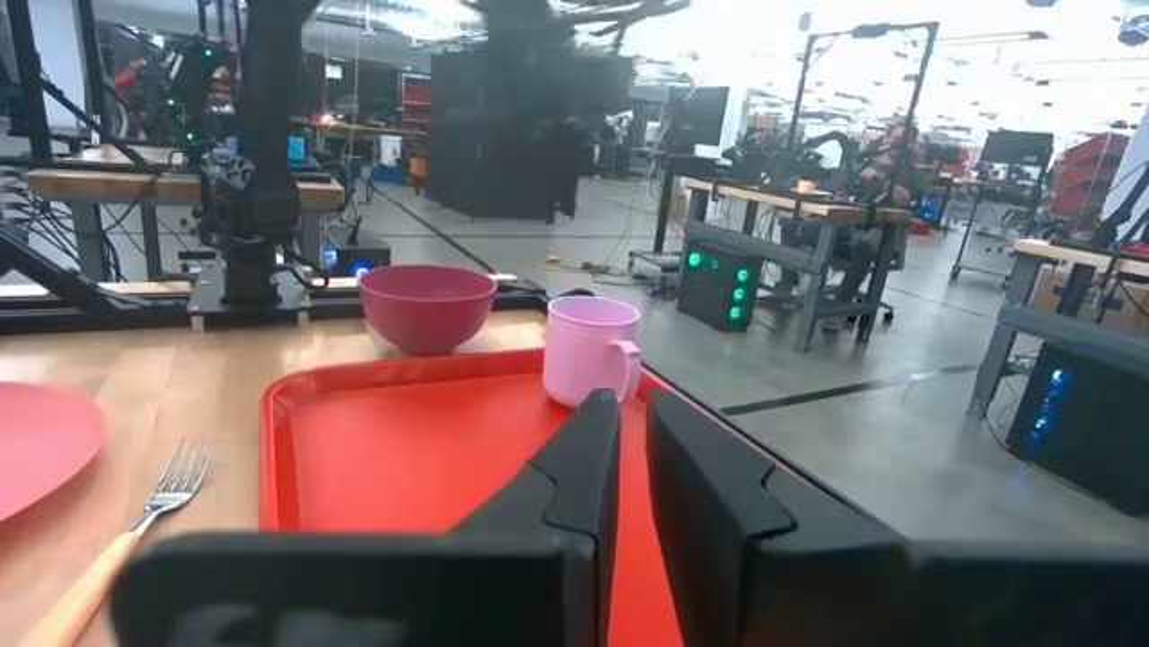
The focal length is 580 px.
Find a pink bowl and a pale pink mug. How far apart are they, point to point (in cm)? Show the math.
Pink bowl: at (428, 302), depth ≈ 60.1 cm
Pale pink mug: at (593, 360), depth ≈ 52.9 cm
Difference across the image ≈ 17.7 cm
Depth difference = 60.1 − 52.9 = 7.2 cm
Distance = √(difference across the image² + depth difference²) = √(17.7² + 7.2²) = 19.1 cm
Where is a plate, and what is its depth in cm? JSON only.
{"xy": [54, 423], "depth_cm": 42.9}
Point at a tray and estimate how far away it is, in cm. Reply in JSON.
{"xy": [397, 439], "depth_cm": 46.8}
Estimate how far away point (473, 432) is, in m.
0.49
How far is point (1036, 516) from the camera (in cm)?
209.0
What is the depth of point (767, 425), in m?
2.58
